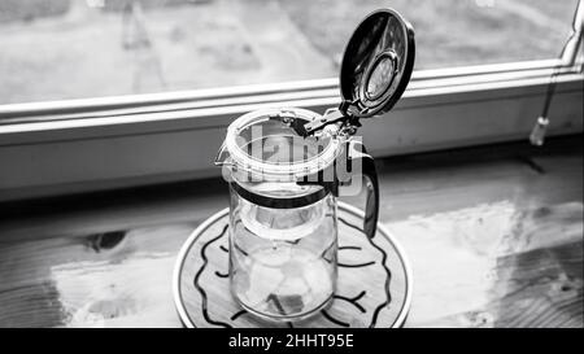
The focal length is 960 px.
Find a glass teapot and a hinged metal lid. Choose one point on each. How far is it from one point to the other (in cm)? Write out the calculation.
Glass teapot: at (309, 178), depth ~ 60.3 cm
Hinged metal lid: at (377, 64), depth ~ 59.9 cm
Difference in the image plane ~ 8.3 cm
Depth difference = 60.3 - 59.9 = 0.4 cm
Straight-line distance = sqrt(difference in the image plane**2 + depth difference**2) = sqrt(8.3**2 + 0.4**2) = 8.3 cm
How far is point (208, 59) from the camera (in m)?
0.82
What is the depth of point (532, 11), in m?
0.84
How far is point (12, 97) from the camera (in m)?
0.75
